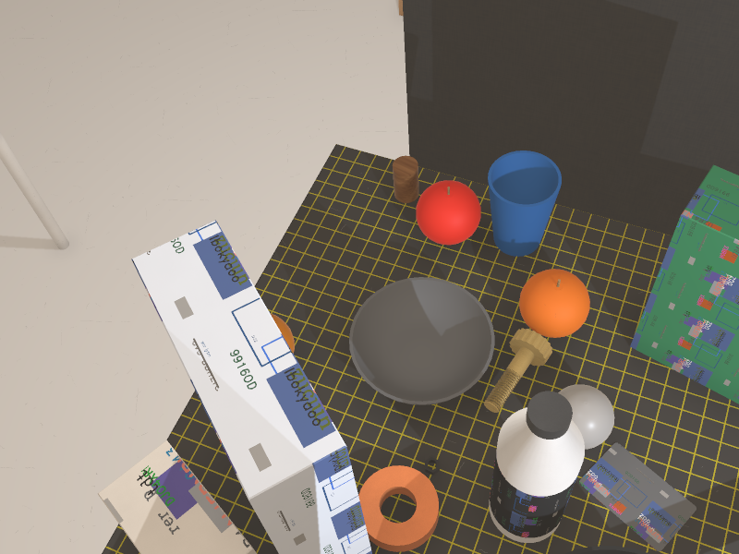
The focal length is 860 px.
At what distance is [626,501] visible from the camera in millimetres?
739

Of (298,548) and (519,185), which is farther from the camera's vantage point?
(519,185)

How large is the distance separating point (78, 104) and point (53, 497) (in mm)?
1090

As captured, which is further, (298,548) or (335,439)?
(298,548)

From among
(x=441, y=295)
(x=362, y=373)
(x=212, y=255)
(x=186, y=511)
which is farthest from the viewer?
(x=441, y=295)

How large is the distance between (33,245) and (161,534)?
153.2 cm

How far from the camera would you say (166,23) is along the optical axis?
96.34 inches

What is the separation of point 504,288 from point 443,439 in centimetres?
17.5

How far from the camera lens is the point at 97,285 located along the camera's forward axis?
1.962m

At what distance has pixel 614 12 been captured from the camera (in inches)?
38.68

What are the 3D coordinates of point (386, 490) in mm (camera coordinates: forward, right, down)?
(741, 15, 185)

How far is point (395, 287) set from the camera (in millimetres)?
836

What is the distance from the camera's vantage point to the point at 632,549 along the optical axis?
625mm

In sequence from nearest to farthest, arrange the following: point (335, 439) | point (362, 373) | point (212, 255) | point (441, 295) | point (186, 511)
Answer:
point (335, 439) < point (212, 255) < point (186, 511) < point (362, 373) < point (441, 295)

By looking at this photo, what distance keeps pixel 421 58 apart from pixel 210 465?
64.1cm

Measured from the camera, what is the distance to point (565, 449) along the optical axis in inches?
23.52

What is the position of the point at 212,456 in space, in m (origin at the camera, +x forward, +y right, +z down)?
(0.789, -0.145, 0.166)

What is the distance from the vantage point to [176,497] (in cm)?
68.9

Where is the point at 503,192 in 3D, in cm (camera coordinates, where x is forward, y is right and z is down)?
(87.3, 13.7, -8.6)

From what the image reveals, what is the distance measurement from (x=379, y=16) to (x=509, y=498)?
1966mm

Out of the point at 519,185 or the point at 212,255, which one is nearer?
the point at 212,255

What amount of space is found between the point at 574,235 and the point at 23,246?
5.065 feet

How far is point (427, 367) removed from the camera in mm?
819
